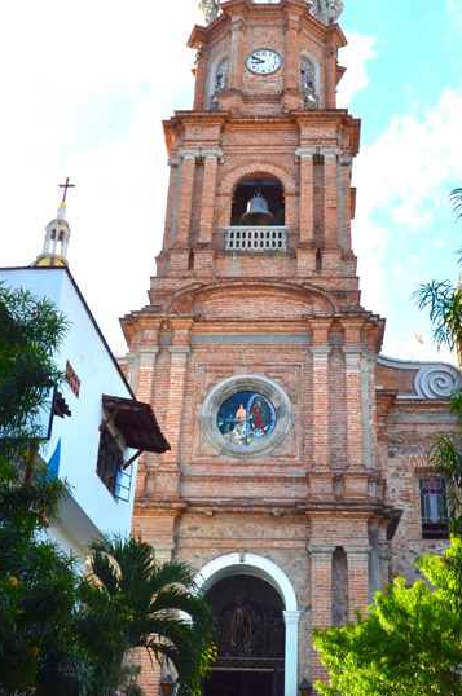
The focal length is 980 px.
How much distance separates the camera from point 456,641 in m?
13.9

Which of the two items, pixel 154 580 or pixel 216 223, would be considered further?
pixel 216 223

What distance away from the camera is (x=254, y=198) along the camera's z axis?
29715 millimetres

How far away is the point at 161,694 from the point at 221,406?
757cm

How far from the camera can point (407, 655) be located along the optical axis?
1401 centimetres

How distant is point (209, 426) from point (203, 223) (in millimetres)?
6428

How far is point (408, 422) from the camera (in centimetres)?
3004

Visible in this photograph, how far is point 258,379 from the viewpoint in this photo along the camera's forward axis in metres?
27.2

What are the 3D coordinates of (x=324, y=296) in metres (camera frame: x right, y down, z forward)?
(2.63, -1.45, 27.44)

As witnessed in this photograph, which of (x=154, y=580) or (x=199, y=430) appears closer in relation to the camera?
(x=154, y=580)

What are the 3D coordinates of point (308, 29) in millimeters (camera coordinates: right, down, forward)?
(2717, -11190, 33534)

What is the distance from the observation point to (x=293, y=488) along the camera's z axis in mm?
25761

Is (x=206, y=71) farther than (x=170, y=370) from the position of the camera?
Yes

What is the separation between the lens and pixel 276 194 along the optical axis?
102 feet

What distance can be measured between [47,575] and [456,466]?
4525 mm

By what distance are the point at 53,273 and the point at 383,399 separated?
14.3 metres

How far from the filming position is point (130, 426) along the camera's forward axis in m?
22.7

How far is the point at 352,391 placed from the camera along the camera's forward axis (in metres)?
26.5

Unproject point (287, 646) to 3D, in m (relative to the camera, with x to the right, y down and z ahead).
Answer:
(1.38, 7.14, 23.95)

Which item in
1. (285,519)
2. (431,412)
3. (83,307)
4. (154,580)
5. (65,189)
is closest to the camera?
(154,580)

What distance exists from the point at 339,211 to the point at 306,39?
7.82 metres

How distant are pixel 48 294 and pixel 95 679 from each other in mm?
8382

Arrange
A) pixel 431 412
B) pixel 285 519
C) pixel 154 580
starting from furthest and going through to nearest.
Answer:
pixel 431 412 → pixel 285 519 → pixel 154 580
